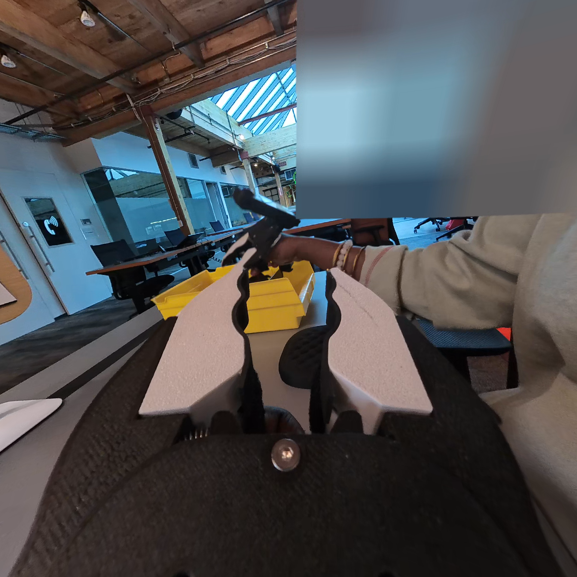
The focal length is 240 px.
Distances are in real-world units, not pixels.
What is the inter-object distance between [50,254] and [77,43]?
303.0 centimetres

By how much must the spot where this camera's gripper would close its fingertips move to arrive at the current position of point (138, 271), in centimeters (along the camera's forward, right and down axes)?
(252.3, -165.6, -17.7)

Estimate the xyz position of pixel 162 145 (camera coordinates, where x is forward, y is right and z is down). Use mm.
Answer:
(4253, -2220, -2505)

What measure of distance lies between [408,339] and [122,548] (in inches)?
3.27

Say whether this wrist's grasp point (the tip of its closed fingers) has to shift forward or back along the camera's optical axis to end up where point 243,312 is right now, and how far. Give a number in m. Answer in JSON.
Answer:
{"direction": "back", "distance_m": 0.040}

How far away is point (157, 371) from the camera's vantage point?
7.1 cm

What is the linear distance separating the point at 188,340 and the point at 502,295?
1.261ft

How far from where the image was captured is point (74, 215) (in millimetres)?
4544

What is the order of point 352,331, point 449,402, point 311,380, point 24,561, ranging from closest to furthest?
1. point 24,561
2. point 449,402
3. point 352,331
4. point 311,380

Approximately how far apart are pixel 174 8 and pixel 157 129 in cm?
167.7

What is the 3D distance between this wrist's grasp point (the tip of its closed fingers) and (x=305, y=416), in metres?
0.18

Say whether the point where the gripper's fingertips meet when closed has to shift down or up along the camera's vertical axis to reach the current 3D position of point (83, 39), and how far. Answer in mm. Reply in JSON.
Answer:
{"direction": "up", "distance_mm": 3140}

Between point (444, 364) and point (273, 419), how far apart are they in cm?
18.3

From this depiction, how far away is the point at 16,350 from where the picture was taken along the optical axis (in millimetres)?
3023

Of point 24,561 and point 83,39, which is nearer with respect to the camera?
point 24,561

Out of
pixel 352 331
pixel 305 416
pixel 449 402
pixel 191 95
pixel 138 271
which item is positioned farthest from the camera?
pixel 191 95

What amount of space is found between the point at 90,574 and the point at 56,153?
21.516ft

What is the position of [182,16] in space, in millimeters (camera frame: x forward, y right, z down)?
(3064, -1345, -3437)

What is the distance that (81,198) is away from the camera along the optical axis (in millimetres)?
4705

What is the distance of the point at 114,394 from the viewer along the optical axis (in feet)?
0.21

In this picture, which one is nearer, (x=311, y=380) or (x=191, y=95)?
(x=311, y=380)

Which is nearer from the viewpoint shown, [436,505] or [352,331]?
[436,505]

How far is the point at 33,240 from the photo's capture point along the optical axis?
3.88 metres

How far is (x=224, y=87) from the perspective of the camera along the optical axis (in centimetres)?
377.1

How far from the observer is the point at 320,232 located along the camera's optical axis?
2.07m

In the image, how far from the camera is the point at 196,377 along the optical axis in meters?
0.07

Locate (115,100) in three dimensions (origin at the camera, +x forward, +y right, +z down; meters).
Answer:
(4.112, -2.933, -3.193)
